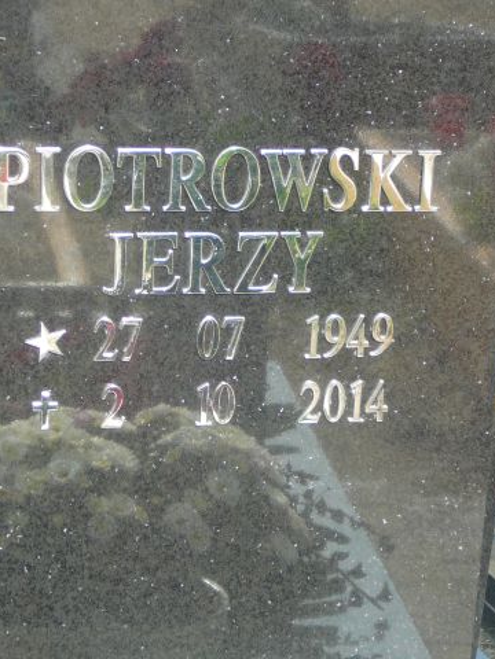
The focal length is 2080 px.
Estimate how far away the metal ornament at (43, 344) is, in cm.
200.0
